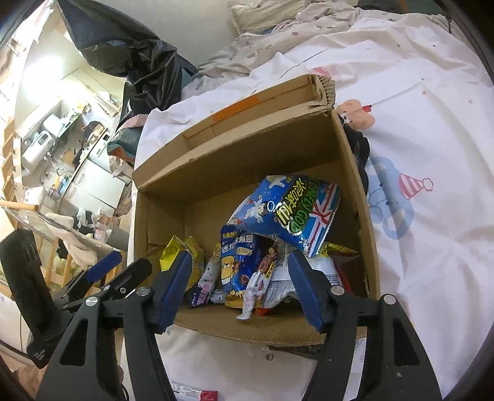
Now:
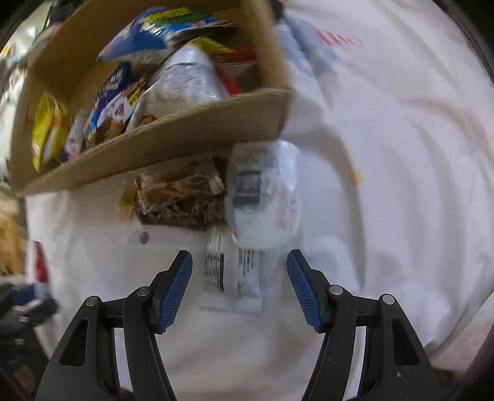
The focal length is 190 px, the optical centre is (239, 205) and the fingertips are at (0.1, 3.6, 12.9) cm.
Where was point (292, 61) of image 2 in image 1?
[381, 222]
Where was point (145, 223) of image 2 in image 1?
[272, 349]
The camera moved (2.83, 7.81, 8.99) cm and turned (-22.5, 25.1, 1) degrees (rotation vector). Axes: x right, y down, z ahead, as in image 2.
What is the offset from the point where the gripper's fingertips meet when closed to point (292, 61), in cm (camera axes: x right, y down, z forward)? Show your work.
Match in image 1: (381, 222)
Lens distortion: too large to triangulate
Depth ≈ 14.0 cm
Right of the camera ≈ 5.2 cm
Down from the camera ≈ -13.9 cm
Offset = (right, down, depth) - fingertips = (5.2, -13.9, 14.0) - (0.1, 3.6, 12.9) = (5.1, -17.5, 1.1) cm
Is that point where the fingertips would close? no
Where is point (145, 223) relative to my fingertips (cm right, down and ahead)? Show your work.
Match in image 1: (272, 349)
Lens distortion: too large to triangulate
Depth ≈ 13.9 cm
Right of the camera ≈ -7.5 cm
Down from the camera ≈ 1.5 cm
Offset = (right, down, depth) - fingertips = (-7.5, 1.5, 13.9) - (0.1, 3.6, 12.9) = (-7.6, -2.1, 1.0) cm
Is that point where the fingertips would close? no
